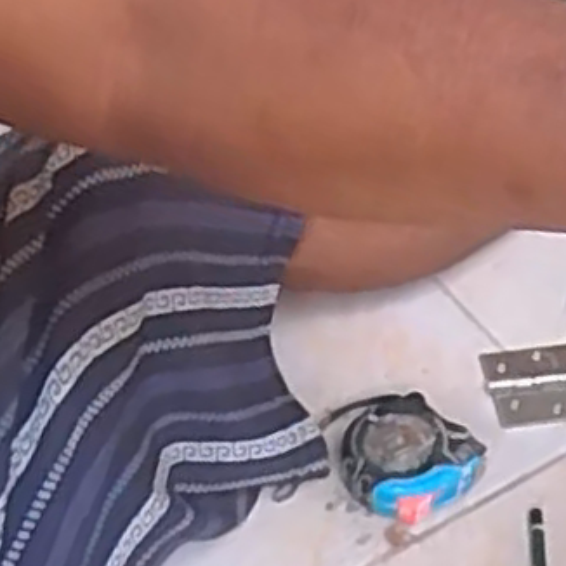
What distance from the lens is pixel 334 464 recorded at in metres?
0.66

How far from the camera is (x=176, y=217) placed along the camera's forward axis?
0.59 metres

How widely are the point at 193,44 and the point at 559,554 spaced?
0.41m

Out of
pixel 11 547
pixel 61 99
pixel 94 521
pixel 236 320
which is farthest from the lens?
pixel 236 320

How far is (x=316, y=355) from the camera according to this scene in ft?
2.42

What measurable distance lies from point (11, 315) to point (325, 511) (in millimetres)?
232

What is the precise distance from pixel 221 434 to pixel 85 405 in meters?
0.10

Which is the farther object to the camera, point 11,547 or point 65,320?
point 65,320

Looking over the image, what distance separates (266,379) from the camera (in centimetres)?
65.2

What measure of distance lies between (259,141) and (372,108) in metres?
0.04

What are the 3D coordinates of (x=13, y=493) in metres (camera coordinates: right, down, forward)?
(-0.117, 0.091, 0.489)

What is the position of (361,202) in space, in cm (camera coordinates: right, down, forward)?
(2.5, -2.6, 35.6)

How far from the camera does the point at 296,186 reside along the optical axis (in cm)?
35.7

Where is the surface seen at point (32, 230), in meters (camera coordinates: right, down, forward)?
(-0.125, -0.027, 0.557)

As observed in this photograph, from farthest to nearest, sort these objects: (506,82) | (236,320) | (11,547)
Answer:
(236,320) → (11,547) → (506,82)

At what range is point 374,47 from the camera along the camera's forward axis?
322 mm

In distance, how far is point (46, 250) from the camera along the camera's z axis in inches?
21.77

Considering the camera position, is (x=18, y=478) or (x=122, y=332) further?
(x=122, y=332)

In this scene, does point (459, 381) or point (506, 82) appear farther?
point (459, 381)

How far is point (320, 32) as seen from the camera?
328 millimetres

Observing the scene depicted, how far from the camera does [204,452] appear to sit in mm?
619

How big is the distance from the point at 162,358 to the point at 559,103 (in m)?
0.33

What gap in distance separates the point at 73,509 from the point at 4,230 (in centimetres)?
14.4
